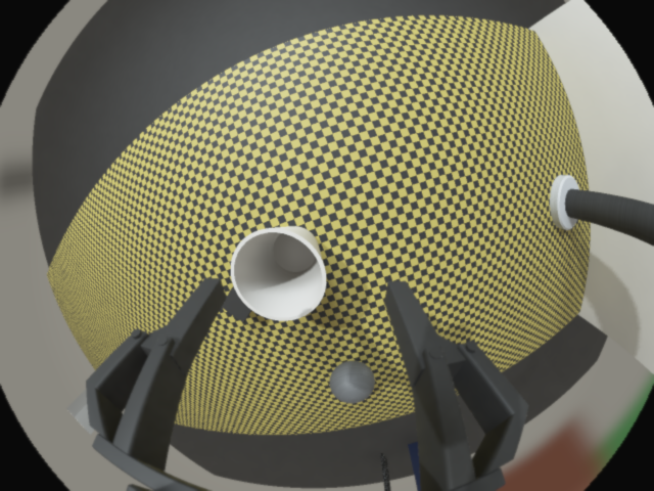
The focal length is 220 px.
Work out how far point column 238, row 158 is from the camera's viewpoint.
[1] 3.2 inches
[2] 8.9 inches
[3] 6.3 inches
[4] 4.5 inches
2
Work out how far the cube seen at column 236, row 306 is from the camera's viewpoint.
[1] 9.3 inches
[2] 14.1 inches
1
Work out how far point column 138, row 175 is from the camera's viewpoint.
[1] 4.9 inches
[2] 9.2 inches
2
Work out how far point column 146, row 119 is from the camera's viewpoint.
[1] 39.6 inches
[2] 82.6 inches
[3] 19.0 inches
1
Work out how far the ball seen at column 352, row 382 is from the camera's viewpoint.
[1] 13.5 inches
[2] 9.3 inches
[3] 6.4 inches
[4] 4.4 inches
2
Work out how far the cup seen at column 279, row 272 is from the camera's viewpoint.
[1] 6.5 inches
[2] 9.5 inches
2
